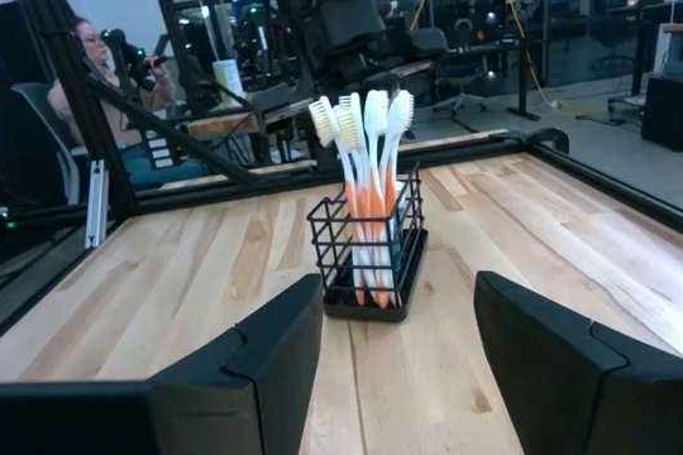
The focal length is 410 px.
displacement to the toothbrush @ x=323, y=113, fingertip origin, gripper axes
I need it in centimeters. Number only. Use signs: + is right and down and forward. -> [-4.3, -2.5, +21.7]
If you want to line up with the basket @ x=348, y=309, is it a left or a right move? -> left
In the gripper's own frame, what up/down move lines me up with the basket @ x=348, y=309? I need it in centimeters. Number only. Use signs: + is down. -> +14.7
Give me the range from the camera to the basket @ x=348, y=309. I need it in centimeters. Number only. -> 36.9
